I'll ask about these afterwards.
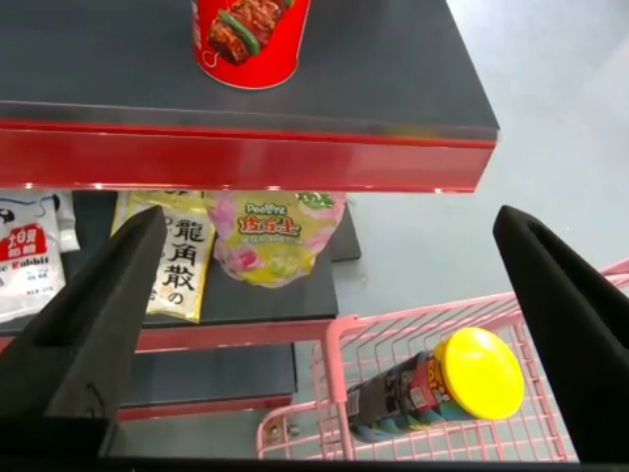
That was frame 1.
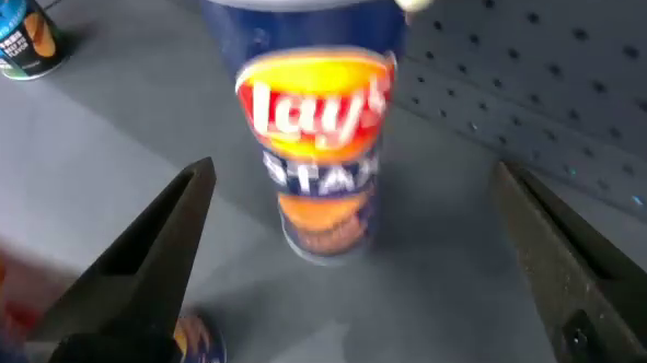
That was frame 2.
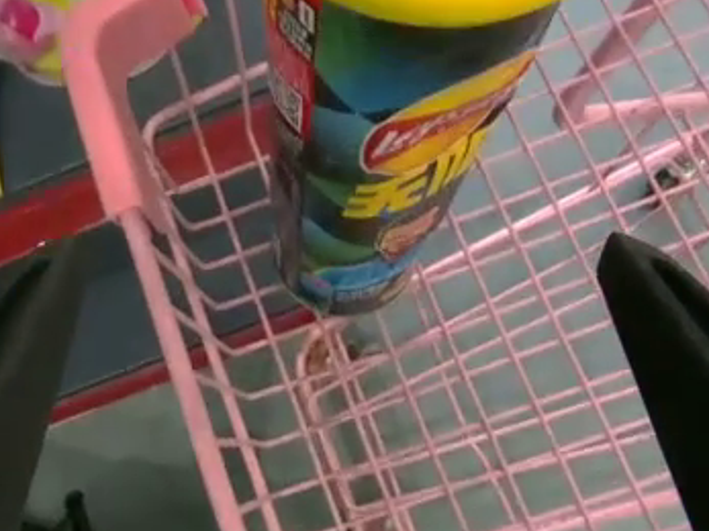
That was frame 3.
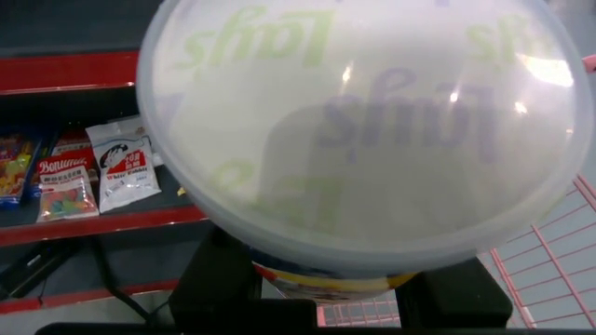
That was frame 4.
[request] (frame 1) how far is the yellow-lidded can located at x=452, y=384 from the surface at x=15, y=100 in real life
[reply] I'd say 32.9 cm.
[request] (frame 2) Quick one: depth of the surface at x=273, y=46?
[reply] Looks like 7.8 cm.
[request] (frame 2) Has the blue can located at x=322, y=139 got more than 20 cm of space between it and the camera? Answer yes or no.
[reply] No
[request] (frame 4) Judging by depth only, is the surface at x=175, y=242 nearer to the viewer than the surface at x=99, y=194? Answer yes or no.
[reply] No
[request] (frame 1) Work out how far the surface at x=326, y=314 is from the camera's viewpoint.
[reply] Looks like 63.8 cm.
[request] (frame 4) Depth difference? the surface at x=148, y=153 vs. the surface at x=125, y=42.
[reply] Depth difference is 36.9 cm.
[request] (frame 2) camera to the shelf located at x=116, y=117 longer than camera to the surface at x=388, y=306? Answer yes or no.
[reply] Yes
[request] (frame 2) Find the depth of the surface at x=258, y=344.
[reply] About 22.3 cm from the camera.
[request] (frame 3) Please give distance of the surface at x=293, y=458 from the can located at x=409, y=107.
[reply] Around 82.9 cm.
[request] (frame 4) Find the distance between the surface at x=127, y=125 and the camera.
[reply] 77.0 cm or so.
